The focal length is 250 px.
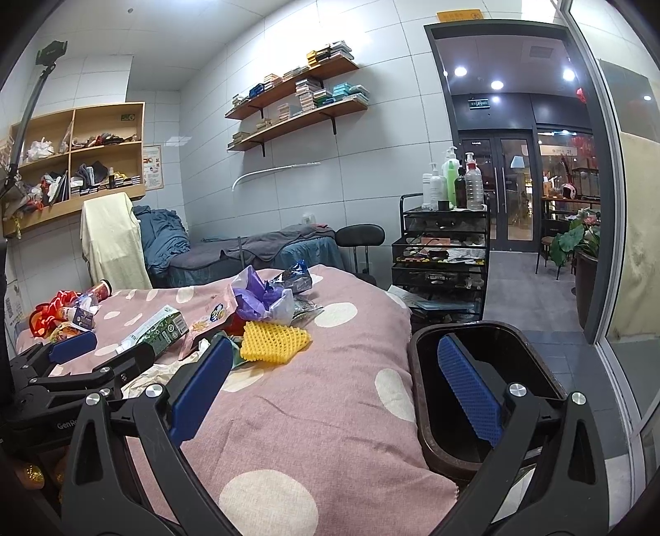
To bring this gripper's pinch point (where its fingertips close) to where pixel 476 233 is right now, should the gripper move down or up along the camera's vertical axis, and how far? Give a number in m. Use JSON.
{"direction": "up", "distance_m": 0.154}

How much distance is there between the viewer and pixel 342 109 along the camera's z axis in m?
1.304

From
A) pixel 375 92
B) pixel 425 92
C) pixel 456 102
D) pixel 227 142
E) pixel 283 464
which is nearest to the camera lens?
pixel 283 464

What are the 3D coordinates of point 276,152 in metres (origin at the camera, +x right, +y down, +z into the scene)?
(-0.448, -0.876, 1.778)

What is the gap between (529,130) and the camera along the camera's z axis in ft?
9.247

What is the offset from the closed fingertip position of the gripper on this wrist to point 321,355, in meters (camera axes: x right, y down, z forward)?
(-0.017, 0.067, 0.156)

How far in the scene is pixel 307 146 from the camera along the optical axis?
63.89 inches

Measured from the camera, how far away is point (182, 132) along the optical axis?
248.8cm

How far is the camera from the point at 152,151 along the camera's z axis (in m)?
2.308

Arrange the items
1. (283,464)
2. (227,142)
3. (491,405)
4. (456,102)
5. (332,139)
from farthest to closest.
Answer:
1. (456,102)
2. (227,142)
3. (332,139)
4. (283,464)
5. (491,405)

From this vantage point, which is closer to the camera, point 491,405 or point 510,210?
point 491,405

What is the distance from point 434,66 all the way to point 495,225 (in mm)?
3373

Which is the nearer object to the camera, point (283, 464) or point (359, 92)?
point (283, 464)

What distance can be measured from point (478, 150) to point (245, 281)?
4.421 meters

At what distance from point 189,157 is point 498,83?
15.153 feet

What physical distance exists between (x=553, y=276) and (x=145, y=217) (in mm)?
4733

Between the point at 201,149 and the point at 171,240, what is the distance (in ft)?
3.845

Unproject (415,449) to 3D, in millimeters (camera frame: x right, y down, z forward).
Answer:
(75, 170, 183)

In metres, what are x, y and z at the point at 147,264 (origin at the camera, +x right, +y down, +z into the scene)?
(-1.540, -0.020, 1.680)

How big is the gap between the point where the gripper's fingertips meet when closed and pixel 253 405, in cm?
13.9

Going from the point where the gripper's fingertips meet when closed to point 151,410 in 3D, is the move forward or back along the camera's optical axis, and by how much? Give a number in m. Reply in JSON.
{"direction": "back", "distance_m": 0.072}

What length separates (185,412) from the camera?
69mm

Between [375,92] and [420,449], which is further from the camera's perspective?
[375,92]

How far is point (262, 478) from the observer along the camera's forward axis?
0.422ft

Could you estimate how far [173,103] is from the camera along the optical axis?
2.382 metres

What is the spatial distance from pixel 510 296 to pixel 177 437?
8.724 feet

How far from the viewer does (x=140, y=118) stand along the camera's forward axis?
56.47 inches
